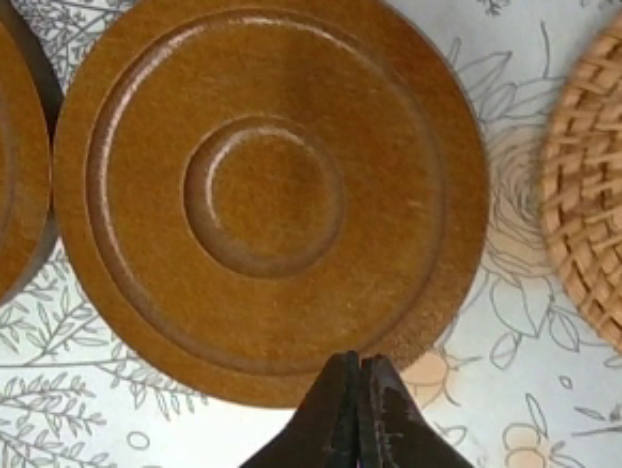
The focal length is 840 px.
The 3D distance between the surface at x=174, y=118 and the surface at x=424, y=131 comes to 6.1 cm.
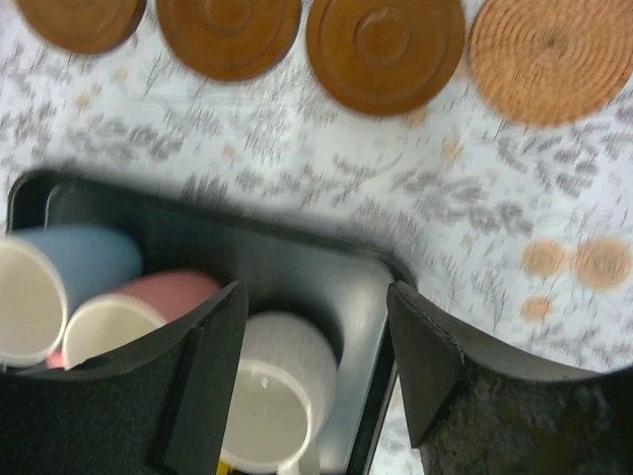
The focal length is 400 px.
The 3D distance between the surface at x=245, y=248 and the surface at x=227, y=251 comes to 1.6 cm.
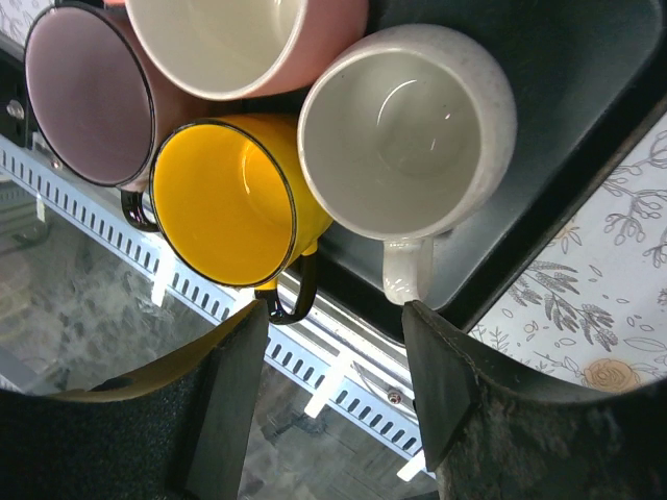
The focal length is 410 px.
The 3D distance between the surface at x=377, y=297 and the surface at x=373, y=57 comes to 16.0 cm.
